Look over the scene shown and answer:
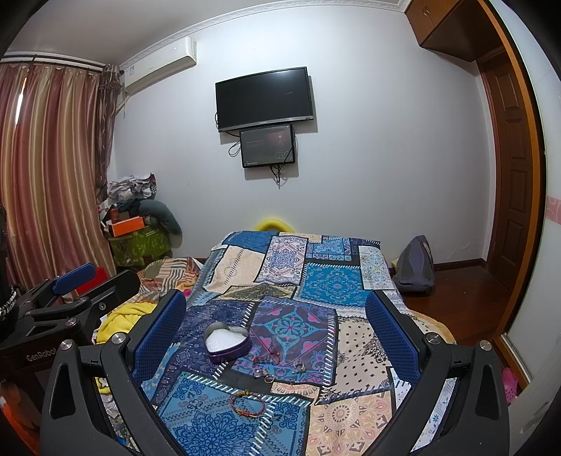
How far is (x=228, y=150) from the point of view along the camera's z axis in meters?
1.597

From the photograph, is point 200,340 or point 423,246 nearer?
point 200,340

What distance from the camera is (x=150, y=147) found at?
1708mm

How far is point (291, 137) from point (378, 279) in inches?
43.90

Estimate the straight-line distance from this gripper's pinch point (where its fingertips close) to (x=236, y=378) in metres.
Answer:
0.310

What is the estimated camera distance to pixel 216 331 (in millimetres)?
430

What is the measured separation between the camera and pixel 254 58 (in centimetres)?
132.5

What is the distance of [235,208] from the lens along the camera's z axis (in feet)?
5.657

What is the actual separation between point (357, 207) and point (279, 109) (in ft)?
3.028

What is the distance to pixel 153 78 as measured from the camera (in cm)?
146.1

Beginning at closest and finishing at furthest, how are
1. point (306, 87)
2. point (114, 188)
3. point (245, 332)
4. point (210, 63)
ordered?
point (245, 332), point (306, 87), point (210, 63), point (114, 188)

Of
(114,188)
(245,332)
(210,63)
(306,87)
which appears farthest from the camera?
(114,188)

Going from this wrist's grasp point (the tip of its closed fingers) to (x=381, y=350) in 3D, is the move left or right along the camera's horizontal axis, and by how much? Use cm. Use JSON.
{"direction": "right", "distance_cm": 19.6}

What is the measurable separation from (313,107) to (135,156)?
1720mm

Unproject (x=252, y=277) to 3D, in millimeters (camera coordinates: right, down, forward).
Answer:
(-78, 170, 804)

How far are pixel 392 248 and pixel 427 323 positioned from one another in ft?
4.404

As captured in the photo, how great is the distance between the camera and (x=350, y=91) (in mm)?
1285

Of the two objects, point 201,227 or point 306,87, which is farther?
point 201,227

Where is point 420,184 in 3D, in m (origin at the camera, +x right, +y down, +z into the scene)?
(1.138, -0.371, 1.371)

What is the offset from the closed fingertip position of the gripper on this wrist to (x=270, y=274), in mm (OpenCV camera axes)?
(-13, 126, 686)

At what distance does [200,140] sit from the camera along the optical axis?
63.45 inches

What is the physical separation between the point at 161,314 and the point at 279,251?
0.847 meters

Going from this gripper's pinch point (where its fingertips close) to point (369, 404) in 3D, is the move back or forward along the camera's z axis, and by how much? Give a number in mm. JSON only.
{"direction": "forward", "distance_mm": 87}

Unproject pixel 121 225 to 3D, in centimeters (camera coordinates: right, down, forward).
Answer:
(-118.9, -5.1, 139.8)

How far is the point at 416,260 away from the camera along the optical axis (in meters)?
1.319

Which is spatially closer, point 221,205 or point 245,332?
point 245,332

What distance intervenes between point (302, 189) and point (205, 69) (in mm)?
1363
